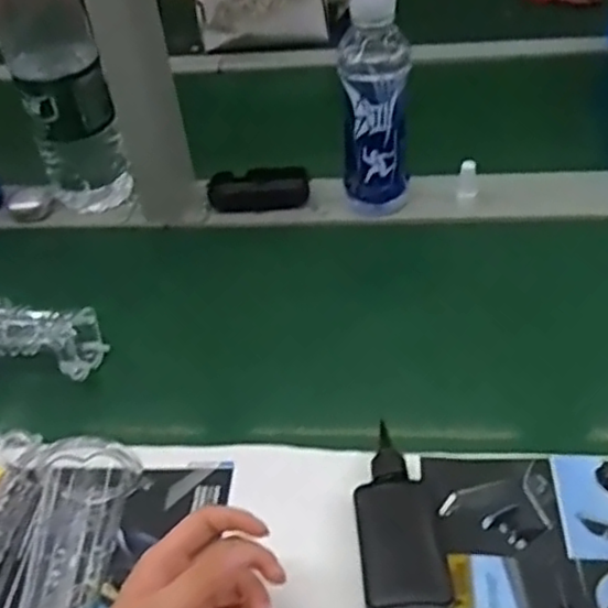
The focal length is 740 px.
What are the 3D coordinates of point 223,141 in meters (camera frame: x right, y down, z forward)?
(-0.135, -0.271, 1.231)

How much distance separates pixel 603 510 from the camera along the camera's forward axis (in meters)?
0.502

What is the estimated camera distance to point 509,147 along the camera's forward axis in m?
1.266

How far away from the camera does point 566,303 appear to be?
86.7 centimetres

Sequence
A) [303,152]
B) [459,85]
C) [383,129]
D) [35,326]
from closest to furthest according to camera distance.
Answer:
[35,326] < [383,129] < [459,85] < [303,152]

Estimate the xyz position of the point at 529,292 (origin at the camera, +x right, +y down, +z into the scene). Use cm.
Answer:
(26.5, -1.4, 86.4)

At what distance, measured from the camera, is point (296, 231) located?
32.14 inches

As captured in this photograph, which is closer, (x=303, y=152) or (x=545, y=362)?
(x=545, y=362)

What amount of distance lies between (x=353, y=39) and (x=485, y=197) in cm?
22.5

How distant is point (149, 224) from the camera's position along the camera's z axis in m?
0.832

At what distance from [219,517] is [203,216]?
43.6 centimetres

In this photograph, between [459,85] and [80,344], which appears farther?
[459,85]

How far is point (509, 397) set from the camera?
2.994 ft

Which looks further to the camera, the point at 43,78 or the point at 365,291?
the point at 365,291

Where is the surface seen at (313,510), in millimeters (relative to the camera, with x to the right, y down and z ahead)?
(7, 141, 501)

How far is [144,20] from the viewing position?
699mm

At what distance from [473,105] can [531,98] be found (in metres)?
0.094

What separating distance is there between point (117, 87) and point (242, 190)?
16.9 cm

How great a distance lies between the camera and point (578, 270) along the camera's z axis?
2.785 ft

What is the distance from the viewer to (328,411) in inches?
36.86

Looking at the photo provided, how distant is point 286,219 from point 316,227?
0.109 ft

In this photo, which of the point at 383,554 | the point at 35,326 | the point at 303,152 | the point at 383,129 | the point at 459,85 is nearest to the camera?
the point at 383,554

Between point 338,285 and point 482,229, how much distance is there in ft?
0.573
